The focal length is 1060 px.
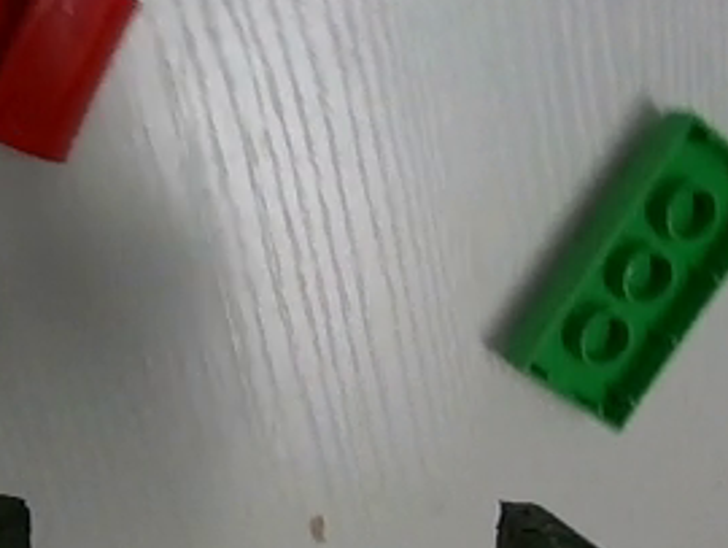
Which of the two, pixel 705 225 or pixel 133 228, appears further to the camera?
pixel 705 225

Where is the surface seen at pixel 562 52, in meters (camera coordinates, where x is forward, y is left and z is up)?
(0.227, -0.040, 0.045)

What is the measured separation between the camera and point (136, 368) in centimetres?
21.2

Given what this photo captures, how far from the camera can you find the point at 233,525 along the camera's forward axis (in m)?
0.227

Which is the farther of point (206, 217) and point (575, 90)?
point (575, 90)

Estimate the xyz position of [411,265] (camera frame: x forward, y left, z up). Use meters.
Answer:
(0.227, -0.010, 0.001)

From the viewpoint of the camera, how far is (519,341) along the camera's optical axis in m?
0.236

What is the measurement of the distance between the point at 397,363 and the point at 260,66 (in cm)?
6.9

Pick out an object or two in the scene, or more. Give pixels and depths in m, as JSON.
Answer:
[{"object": "green brick", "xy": [643, 268], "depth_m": 0.239}]

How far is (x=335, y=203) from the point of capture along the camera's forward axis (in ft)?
0.716

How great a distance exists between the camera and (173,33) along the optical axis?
7.88 inches

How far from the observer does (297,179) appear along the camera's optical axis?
0.214m

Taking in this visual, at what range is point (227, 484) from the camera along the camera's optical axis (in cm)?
22.5

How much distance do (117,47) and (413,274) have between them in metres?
0.076

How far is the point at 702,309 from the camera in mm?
238

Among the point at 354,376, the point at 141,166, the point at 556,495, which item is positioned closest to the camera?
the point at 141,166

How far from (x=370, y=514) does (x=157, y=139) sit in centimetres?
9.6

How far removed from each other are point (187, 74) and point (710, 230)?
11.6 centimetres
